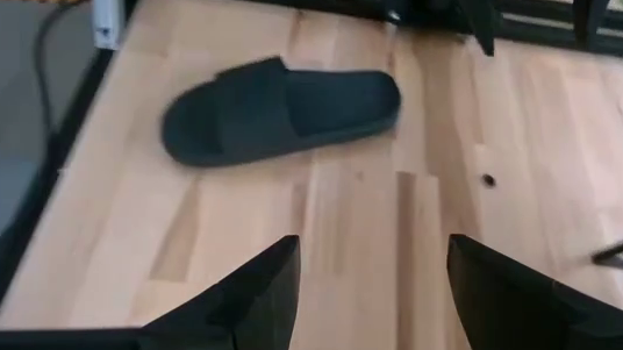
### the camera and the spot at 472,123 more than 30 inches apart?
No

### How far do you reckon the spot at 374,293 is from the spot at 317,298?
About 2.0 inches.

### How far from the camera would you say the spot at 617,277 is?
Looks like 13.4 inches.

### The spot at 4,11 is how far from the camera?
Looks like 17.8 inches.

